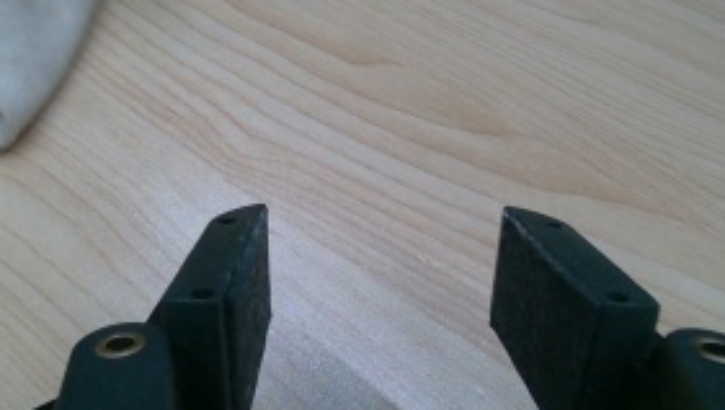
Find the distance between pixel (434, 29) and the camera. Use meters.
0.227
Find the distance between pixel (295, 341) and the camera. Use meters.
0.128
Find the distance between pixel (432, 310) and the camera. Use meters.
0.141
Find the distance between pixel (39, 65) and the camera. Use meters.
0.169
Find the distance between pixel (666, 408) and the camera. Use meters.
0.064
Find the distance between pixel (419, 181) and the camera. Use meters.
0.170
